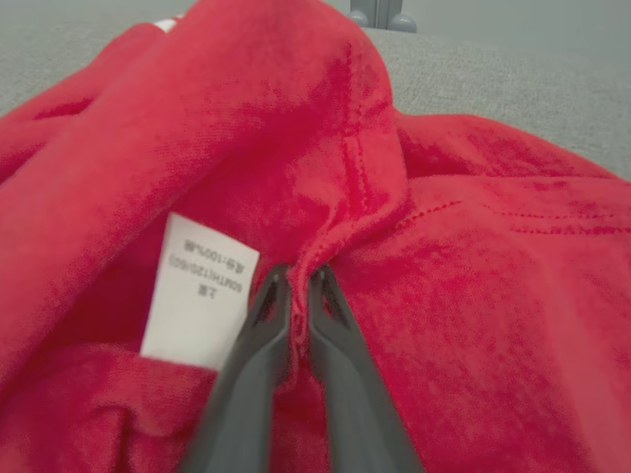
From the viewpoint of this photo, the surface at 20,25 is 0.321 meters away.
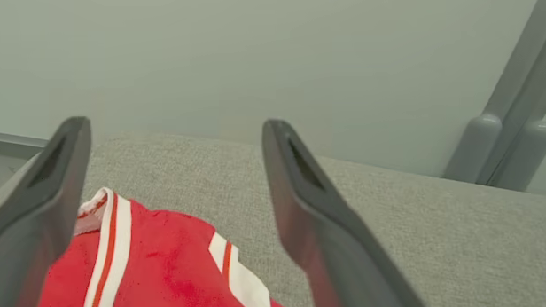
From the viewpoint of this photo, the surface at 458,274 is 0.271 meters away.
